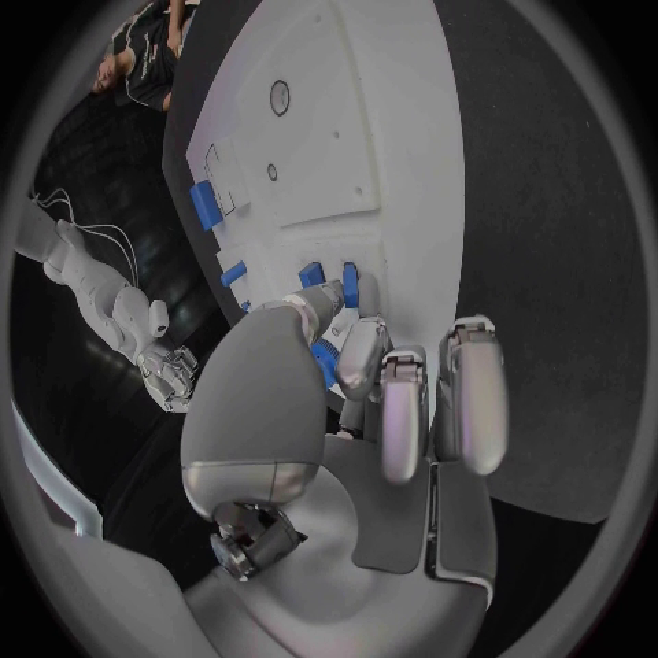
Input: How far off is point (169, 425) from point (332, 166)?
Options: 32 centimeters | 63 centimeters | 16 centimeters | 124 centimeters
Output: 124 centimeters
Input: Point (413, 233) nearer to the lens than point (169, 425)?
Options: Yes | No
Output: Yes
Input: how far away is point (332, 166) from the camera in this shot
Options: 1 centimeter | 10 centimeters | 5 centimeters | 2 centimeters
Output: 10 centimeters
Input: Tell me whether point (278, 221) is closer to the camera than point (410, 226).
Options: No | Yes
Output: No
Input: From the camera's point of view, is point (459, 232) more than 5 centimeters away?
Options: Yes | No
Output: Yes
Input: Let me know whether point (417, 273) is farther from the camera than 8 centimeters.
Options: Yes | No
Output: Yes
